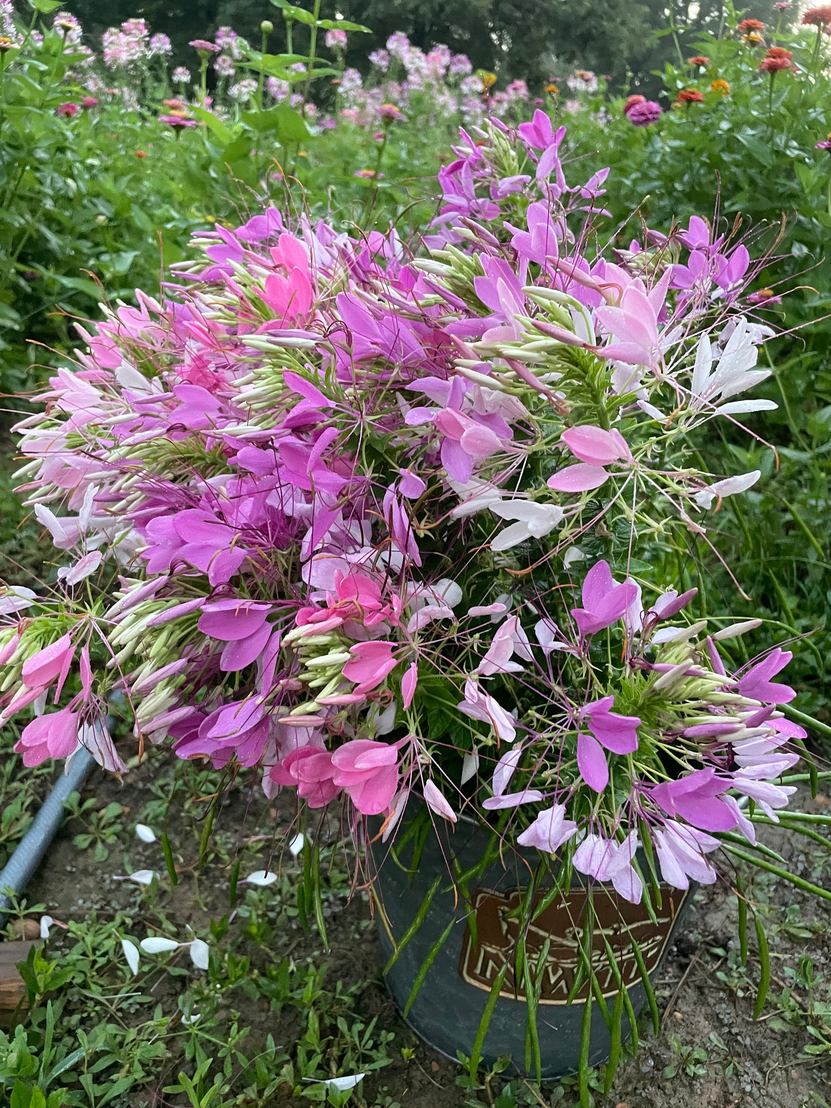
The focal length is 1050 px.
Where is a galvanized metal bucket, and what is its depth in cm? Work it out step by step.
Pixel: (494, 949)
Endpoints: (386, 913), (645, 995)
Span in pixels = √((645 - 386)² + (995 - 913)²) = 272 px
Physical span ≈ 22.8 cm
Depth = focal length × physical span / span in pixels = 1050 × 22.8 / 272 = 88.0 cm
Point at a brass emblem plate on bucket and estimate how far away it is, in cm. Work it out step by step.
Pixel: (563, 940)
Endpoints: (463, 950), (671, 927)
Span in pixels = √((671 - 463)² + (950 - 927)²) = 209 px
Physical span ≈ 16.8 cm
Depth = focal length × physical span / span in pixels = 1050 × 16.8 / 209 = 84.4 cm
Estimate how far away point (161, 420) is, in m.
0.674
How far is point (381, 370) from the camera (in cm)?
66.3
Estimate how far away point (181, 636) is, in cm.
66.0
